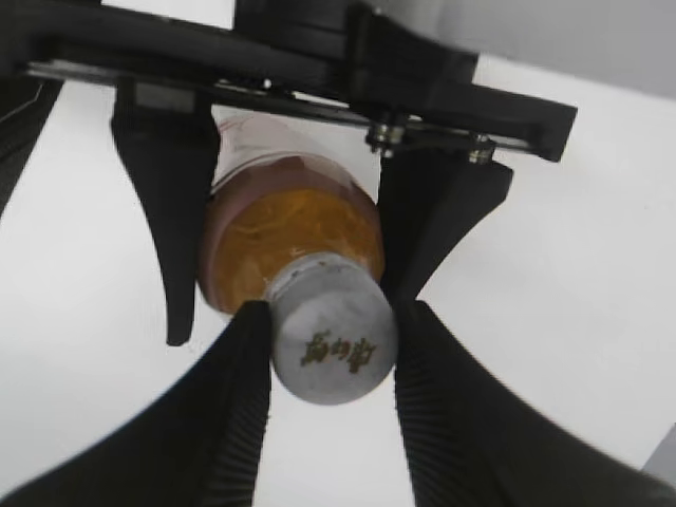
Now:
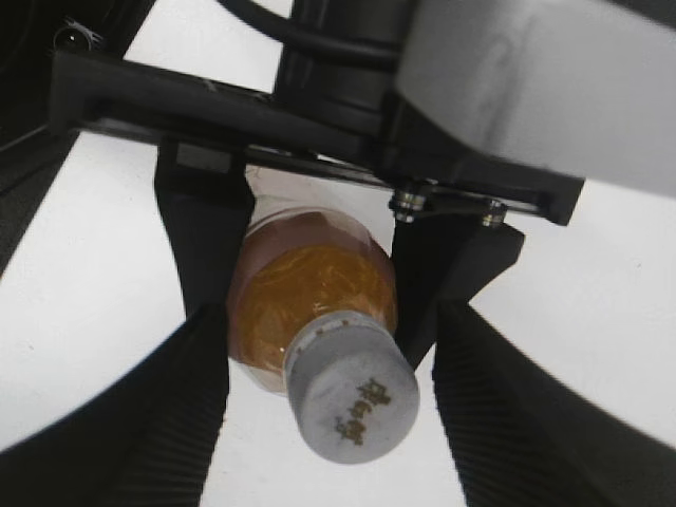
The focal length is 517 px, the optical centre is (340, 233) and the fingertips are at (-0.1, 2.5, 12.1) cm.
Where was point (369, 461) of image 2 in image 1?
[348, 401]
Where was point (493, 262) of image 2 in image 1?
[481, 200]
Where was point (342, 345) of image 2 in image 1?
[317, 285]
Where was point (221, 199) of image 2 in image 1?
[184, 137]
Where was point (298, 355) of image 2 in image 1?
[273, 297]
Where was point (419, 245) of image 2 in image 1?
[401, 189]
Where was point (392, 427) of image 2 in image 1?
[371, 368]
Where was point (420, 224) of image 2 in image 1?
[402, 161]
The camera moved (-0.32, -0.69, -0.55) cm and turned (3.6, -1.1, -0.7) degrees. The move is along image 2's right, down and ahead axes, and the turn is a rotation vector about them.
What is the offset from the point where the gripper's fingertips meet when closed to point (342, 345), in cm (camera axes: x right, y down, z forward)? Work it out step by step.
Match in image 1: (317, 285)
Lens distortion: small
Without the rotation = (317, 285) rotated by (-3.6, 1.1, 0.7) degrees = (326, 318)
Disparity in y = 318 − 345 = -27 px
Pixels from centre = 318 − 233 = 85 px
Depth = (focal length × move down − pixels from centre × move ahead) ÷ disparity = (517 × (-0.69) − 85 × (-0.55)) ÷ (-27) = (-356.73 − (-46.75)) ÷ (-27) = -309.98 ÷ (-27) = 11.5 cm
Right of the camera = (x − centre x) × depth ÷ focal length = (342 − 340) × 11.5 ÷ 517 = 0.0 cm
Down from the camera = (y − centre y) × depth ÷ focal length = (345 − 233) × 11.5 ÷ 517 = 2.5 cm
Offset = (right, down, depth) − fingertips = (0.0, 2.5, 11.5) − (-0.1, 2.5, 12.1) = (0.1, 0.0, -0.6) cm
Would the fingertips close on that exact spot? yes
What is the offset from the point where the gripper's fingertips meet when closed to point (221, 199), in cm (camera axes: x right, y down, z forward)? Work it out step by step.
Match in image 1: (184, 137)
Lens distortion: small
Without the rotation = (184, 137) rotated by (-3.6, 1.1, 0.7) degrees = (197, 169)
Disparity in y = 169 − 199 = -30 px
Pixels from centre = 169 − 233 = -64 px
Depth = (focal length × move down − pixels from centre × move ahead) ÷ disparity = (517 × (-0.69) − (-64) × (-0.55)) ÷ (-30) = (-356.73 − 35.2) ÷ (-30) = -391.93 ÷ (-30) = 13.1 cm
Right of the camera = (x − centre x) × depth ÷ focal length = (221 − 340) × 13.1 ÷ 517 = -3.0 cm
Down from the camera = (y − centre y) × depth ÷ focal length = (199 − 233) × 13.1 ÷ 517 = -0.9 cm
Offset = (right, down, depth) − fingertips = (-3.0, -0.9, 13.1) − (-0.1, 2.5, 12.1) = (-2.9, -3.4, 1.0) cm
Would the fingertips close on that exact spot? no
